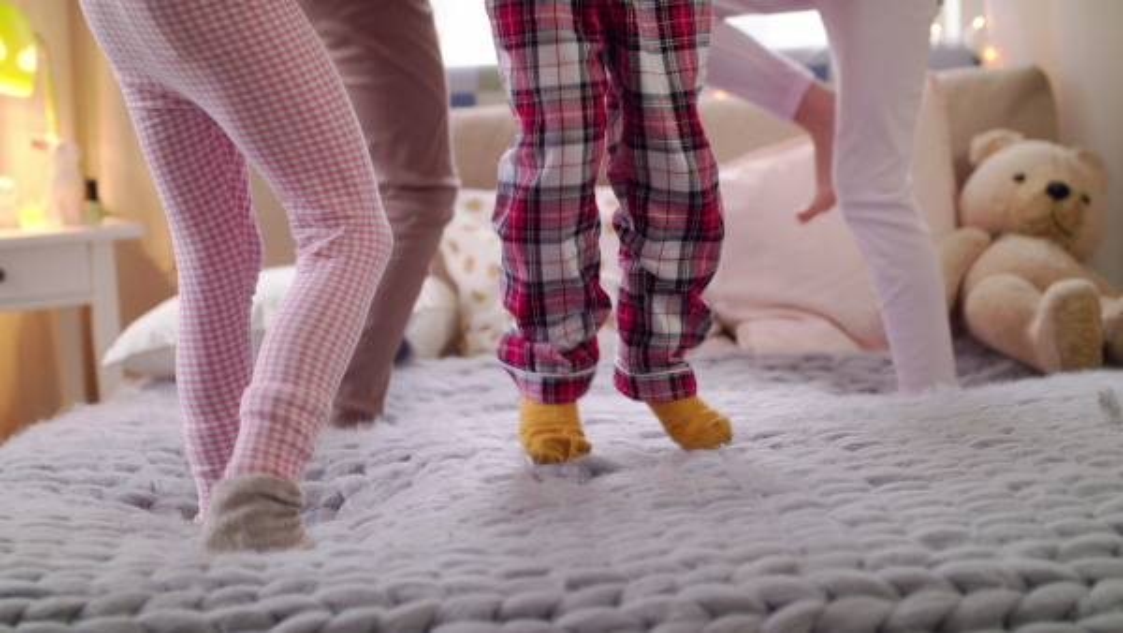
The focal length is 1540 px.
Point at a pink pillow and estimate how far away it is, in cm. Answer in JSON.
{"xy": [816, 253], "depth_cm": 270.0}
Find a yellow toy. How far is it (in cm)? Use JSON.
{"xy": [1034, 253], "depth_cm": 255.2}
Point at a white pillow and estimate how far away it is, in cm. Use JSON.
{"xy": [266, 304], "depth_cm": 250.1}
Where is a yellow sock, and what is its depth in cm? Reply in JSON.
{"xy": [693, 424], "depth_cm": 183.6}
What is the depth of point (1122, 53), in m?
2.83
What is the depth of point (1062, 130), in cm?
308.5
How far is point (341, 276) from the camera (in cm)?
159.8
